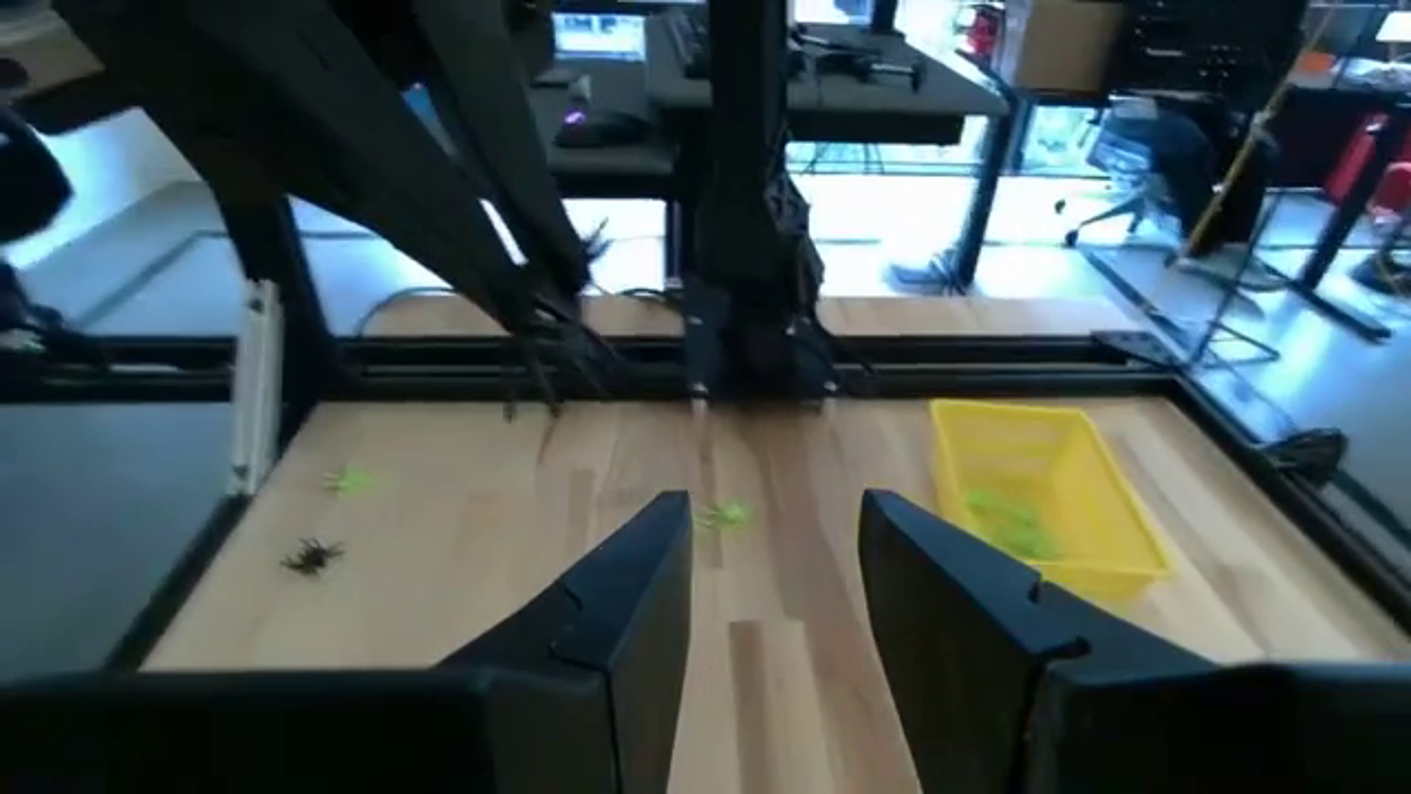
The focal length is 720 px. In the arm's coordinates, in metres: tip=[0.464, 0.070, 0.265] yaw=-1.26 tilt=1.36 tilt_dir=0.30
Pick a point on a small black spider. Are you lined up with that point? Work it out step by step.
Small black spider: at (316, 554)
Spot straight below the gripper: below the picture
Offset right in the picture: about -0.254 m
Offset up in the picture: about 0.243 m
Picture right, in the arm's axes = (cos(yaw), sin(yaw)) = (cos(-1.26), sin(-1.26)) = (0.306, -0.952)
Picture up, in the arm's axes = (-sin(yaw), cos(yaw)) = (0.952, 0.306)
Move = offset right * picture right + offset up * picture up = -0.254 * (0.306, -0.952) + 0.243 * (0.952, 0.306) = (0.154, 0.316) m
New position = tip + move = (0.464, 0.070) + (0.154, 0.316) = (0.618, 0.386) m
Length of the move = sqrt(0.154^2 + 0.316^2) = 0.352 m
Lined up (within 0.02 m)? 0.352 >= 0.02, so no
